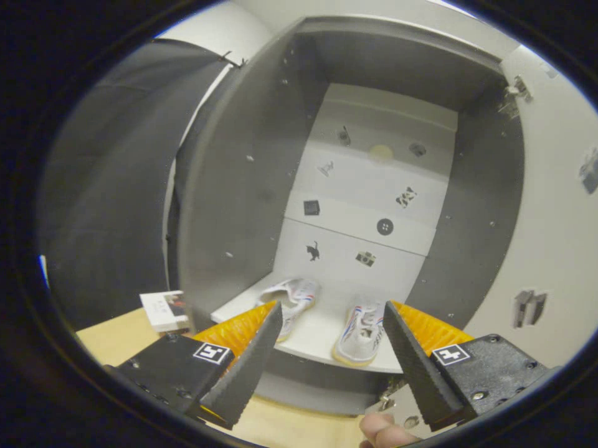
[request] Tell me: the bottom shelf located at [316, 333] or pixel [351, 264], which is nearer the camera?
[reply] bottom shelf located at [316, 333]
